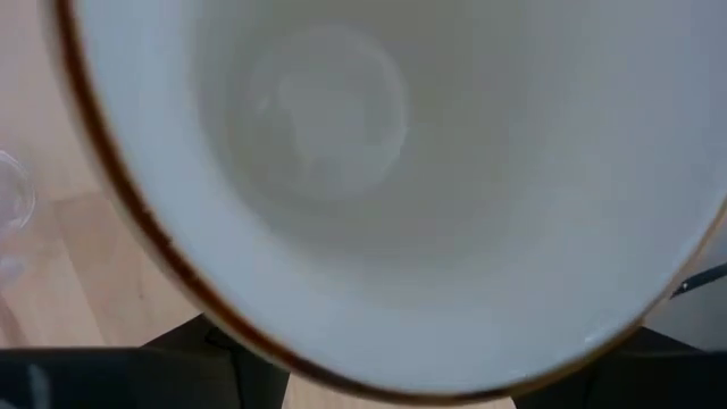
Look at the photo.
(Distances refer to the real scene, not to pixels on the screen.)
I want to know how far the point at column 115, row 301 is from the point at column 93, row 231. 2.2 inches
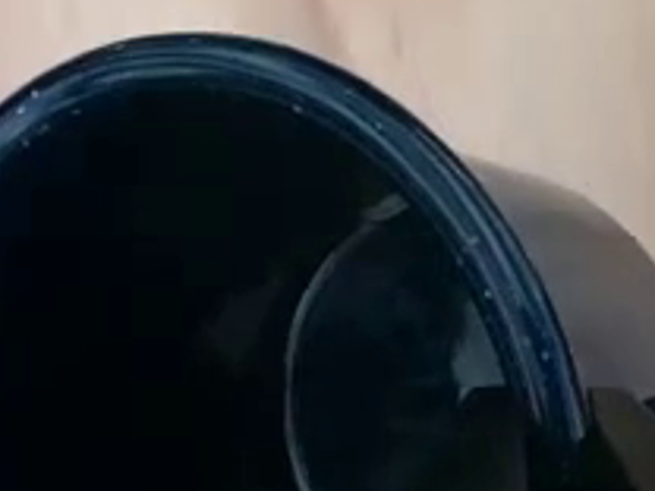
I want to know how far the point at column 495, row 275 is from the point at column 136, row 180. 2.8 inches
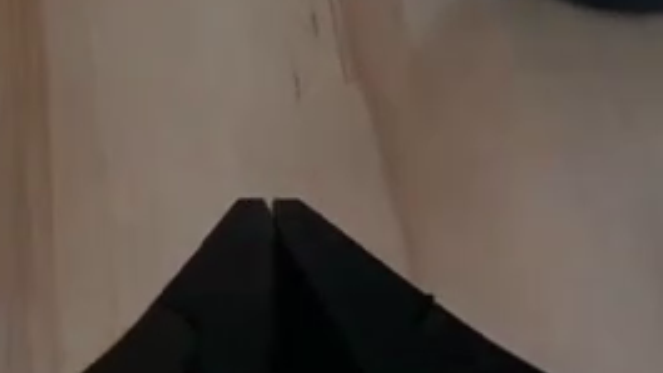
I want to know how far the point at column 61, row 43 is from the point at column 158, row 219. 3.2 inches
